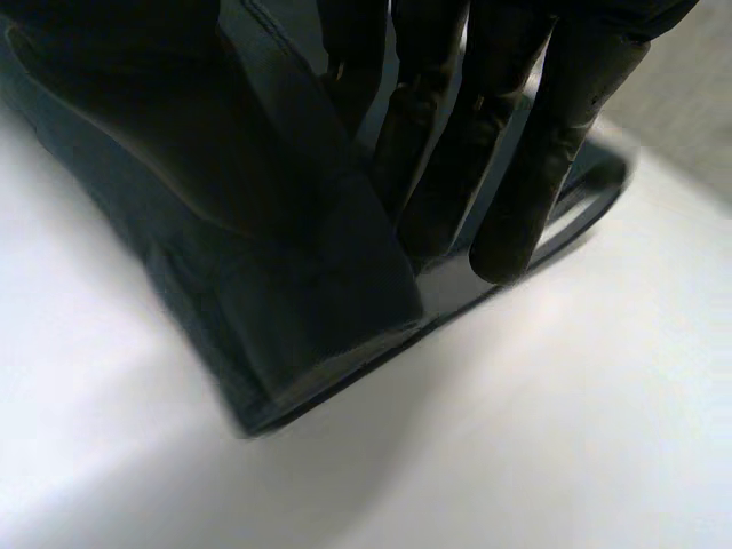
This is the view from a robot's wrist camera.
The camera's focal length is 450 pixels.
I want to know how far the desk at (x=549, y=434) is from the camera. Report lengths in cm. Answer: ~28.9 cm
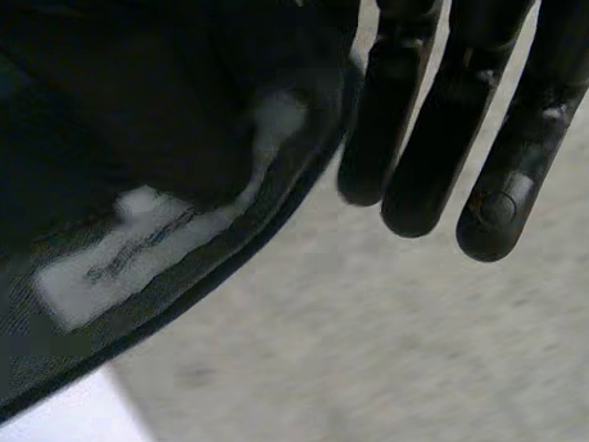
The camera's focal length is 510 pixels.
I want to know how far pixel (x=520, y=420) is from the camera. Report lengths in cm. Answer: ~45.8 cm
